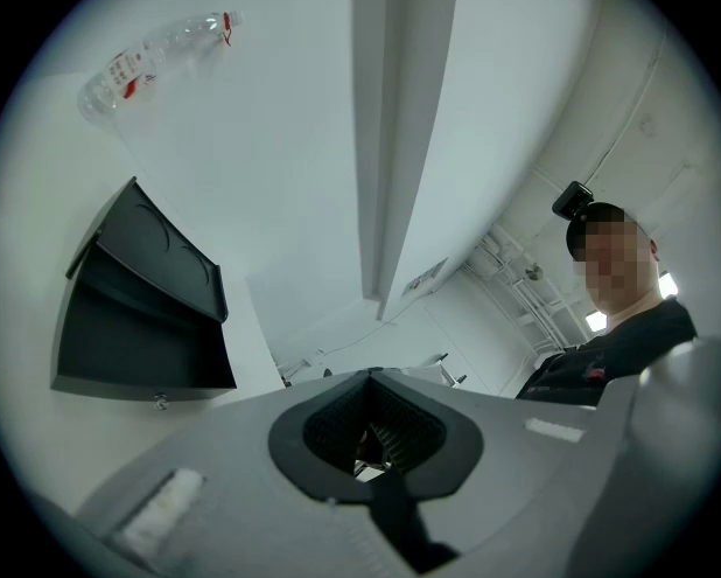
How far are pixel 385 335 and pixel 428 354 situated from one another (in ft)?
1.869

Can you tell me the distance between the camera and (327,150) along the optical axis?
0.429 m

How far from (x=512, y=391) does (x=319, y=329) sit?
99.94 inches

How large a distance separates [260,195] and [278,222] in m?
0.117

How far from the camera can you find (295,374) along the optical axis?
1.840m

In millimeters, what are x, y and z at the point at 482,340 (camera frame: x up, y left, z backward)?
(-659, -1550, -1928)

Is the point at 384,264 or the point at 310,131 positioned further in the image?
the point at 384,264

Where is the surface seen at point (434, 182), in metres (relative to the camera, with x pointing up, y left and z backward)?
(0.383, -0.265, -0.548)

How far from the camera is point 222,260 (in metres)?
0.499

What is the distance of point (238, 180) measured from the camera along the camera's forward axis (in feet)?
1.193

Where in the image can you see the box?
[141,307]

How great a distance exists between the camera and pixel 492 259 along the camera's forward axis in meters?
1.778

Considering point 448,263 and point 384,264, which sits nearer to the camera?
point 384,264

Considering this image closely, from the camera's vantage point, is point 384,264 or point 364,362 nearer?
point 384,264

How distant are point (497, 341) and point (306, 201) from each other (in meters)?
2.586

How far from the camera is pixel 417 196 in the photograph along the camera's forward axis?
1.852 feet

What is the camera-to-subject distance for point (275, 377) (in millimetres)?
479

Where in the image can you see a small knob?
(159, 399)

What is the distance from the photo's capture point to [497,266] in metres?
1.763
